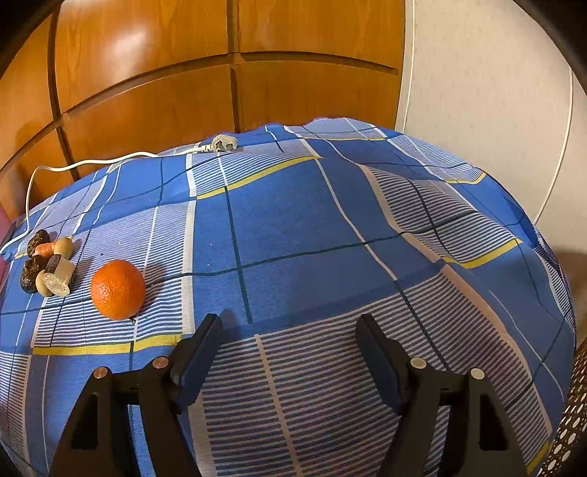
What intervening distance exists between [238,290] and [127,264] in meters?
0.07

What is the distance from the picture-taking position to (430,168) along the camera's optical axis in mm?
292

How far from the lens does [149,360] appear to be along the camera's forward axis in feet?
0.33

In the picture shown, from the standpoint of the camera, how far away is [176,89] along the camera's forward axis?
288 millimetres

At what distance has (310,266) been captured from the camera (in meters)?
0.15

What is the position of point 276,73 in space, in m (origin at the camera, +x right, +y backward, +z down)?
(-0.024, -0.326, -0.346)

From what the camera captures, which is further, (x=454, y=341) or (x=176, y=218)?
(x=176, y=218)

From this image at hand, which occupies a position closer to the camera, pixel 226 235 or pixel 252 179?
pixel 226 235

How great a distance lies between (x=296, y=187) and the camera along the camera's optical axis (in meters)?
0.21

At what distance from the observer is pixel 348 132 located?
377mm

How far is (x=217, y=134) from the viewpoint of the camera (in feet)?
1.25

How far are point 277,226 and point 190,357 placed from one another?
126 millimetres

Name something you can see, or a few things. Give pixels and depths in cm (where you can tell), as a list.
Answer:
- pale wall [484, 92]
- blue plaid tablecloth [294, 228]: 18.0 cm
- loose orange [117, 290]: 10.0 cm
- plug [224, 144]: 28.3 cm

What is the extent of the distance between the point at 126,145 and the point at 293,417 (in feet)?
1.63

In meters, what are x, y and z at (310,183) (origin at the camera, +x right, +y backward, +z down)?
(0.020, -0.206, -0.069)

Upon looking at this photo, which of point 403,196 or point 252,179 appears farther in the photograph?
point 252,179

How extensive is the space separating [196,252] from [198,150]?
0.22m

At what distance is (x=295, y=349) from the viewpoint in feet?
0.36
